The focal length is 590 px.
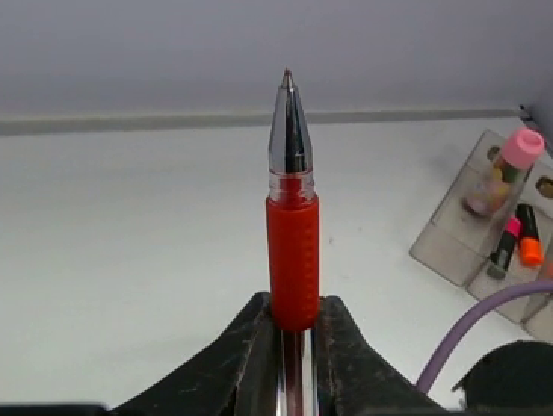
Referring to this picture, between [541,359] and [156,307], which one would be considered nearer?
[541,359]

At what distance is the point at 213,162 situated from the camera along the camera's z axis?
0.703 metres

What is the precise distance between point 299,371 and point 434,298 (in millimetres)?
552

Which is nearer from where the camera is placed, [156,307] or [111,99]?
[156,307]

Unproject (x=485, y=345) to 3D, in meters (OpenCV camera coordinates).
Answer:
(0.231, 0.152, 0.629)

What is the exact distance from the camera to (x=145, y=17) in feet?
2.110

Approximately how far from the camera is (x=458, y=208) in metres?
0.767

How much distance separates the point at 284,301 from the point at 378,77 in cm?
75.2

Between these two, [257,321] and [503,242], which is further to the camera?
[503,242]

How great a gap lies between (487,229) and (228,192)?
0.341 meters

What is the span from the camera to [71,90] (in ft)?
2.236

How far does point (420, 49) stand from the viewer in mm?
817

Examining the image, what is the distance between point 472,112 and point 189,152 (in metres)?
0.487

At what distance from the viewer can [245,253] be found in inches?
24.69

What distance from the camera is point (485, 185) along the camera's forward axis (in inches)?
29.03

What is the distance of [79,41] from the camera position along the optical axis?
0.639 meters

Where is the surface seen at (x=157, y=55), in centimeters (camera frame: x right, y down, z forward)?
(-13.2, -17.0, 68.4)
